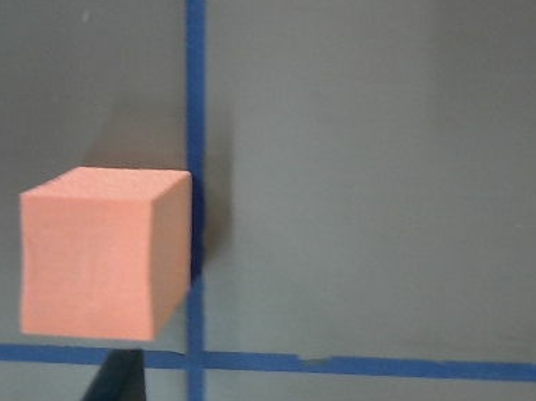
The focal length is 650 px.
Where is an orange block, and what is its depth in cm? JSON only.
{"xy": [105, 230], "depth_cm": 27.3}
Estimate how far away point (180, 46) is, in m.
0.322
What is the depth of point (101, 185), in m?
0.295
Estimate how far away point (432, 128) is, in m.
0.316
